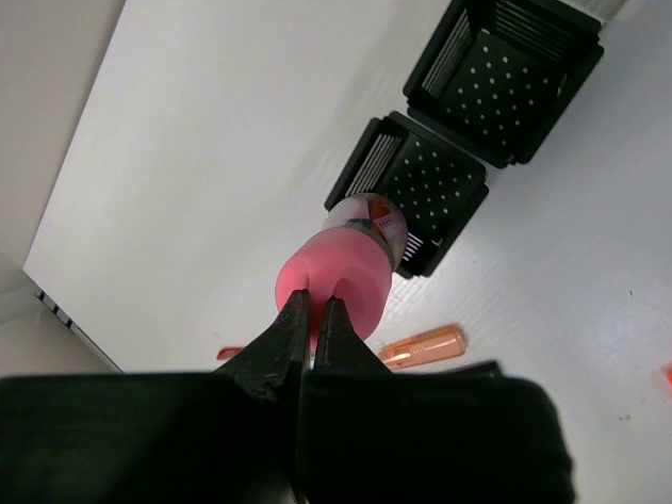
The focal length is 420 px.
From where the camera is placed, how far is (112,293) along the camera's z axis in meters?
0.53

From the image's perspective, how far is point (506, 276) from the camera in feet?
1.17

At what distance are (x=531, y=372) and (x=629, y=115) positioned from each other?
0.720 feet

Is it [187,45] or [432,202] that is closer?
[432,202]

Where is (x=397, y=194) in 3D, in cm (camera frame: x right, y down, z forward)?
(5.5, -5.1, 37.0)

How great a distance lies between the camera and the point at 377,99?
1.187ft

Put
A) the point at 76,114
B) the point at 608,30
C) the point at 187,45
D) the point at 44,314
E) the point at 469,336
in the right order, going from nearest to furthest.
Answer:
1. the point at 608,30
2. the point at 469,336
3. the point at 187,45
4. the point at 76,114
5. the point at 44,314

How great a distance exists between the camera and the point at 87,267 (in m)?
0.53

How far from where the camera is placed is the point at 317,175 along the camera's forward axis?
396 mm

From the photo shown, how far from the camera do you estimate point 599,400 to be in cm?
35.2

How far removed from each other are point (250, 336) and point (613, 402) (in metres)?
0.35

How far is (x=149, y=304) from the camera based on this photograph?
1.669 ft

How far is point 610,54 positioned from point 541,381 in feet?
0.87

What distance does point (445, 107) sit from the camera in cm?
34.1

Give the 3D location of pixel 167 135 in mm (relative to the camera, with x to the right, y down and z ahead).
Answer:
(-179, -124, 445)

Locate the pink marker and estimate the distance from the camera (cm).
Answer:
(342, 263), 15.1 cm

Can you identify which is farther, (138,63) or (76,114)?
(76,114)

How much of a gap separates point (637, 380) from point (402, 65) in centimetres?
32.5
